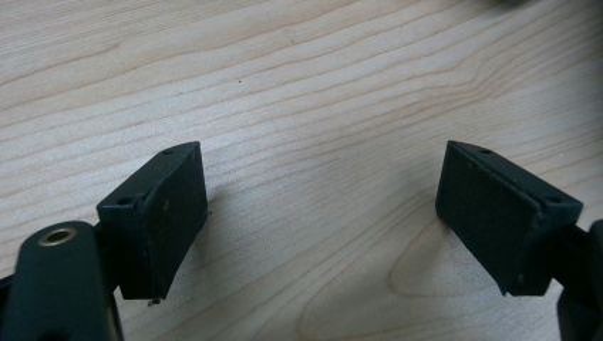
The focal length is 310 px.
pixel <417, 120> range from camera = 11.6 cm
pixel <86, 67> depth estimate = 12.4 cm
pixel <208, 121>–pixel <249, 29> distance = 4.9 cm
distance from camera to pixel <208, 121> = 11.4 cm
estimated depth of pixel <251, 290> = 9.1 cm
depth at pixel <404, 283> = 9.2 cm
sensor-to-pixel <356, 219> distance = 10.0 cm
